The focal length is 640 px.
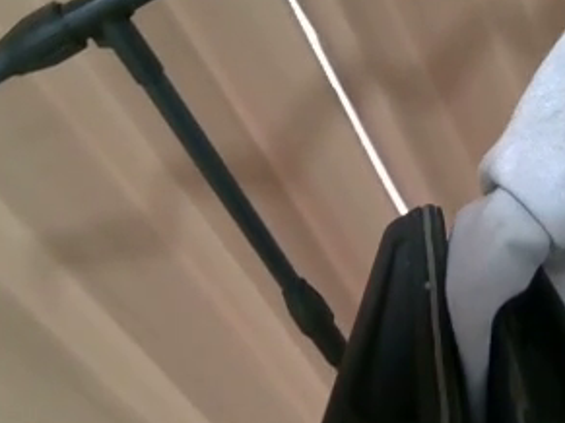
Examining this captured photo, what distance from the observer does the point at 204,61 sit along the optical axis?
0.676 m

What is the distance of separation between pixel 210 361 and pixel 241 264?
148mm

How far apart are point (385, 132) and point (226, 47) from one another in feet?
0.648

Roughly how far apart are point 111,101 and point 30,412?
41.2 centimetres

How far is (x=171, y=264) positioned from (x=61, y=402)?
23.7cm

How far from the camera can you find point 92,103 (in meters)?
0.686

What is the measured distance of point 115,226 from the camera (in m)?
0.742

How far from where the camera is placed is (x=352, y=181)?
75.1cm

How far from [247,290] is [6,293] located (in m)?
0.261

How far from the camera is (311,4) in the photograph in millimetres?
669

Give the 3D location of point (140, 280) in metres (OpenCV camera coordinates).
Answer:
(-0.159, 0.081, 0.772)

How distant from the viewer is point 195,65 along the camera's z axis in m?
0.677

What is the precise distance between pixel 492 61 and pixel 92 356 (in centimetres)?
59.3

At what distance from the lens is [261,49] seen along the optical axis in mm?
676

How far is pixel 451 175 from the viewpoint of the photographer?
0.767 metres

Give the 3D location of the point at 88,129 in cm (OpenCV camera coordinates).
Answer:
(-19.0, -8.2, 69.5)

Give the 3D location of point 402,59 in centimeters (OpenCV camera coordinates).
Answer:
(13.5, -16.9, 69.7)

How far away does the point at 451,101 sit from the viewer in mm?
722
